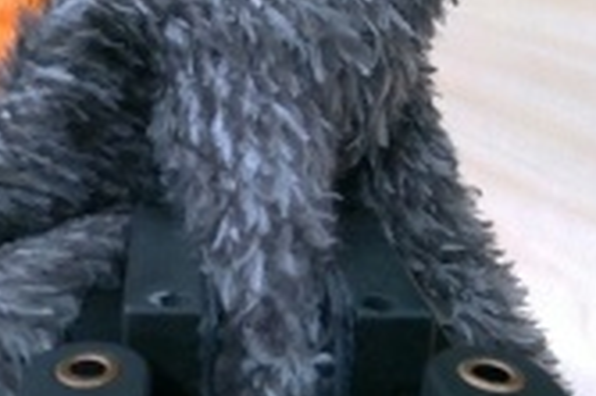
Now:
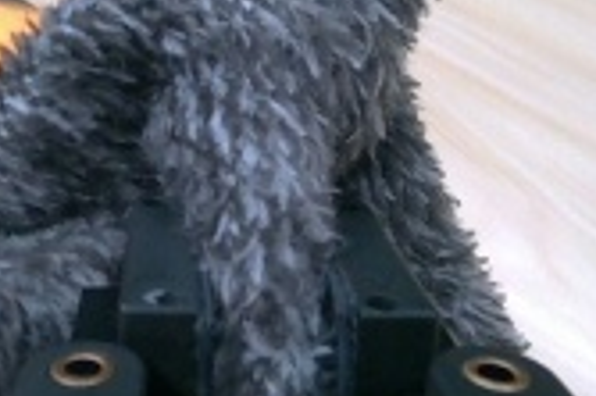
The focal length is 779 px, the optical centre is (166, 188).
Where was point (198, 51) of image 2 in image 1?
moved
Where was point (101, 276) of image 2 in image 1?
moved
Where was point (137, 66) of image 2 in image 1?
moved
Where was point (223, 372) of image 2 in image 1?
moved
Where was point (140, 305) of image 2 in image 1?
on the gripper
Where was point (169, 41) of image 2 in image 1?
moved
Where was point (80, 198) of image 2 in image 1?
moved
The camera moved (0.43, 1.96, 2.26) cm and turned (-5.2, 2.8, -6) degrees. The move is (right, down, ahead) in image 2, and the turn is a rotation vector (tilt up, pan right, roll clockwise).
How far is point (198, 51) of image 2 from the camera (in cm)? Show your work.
Match in image 1: it moved, so can't triangulate
Estimated depth: about 8.8 cm
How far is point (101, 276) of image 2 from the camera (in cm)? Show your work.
Match in image 1: it moved, so can't triangulate
Estimated depth: about 9.2 cm
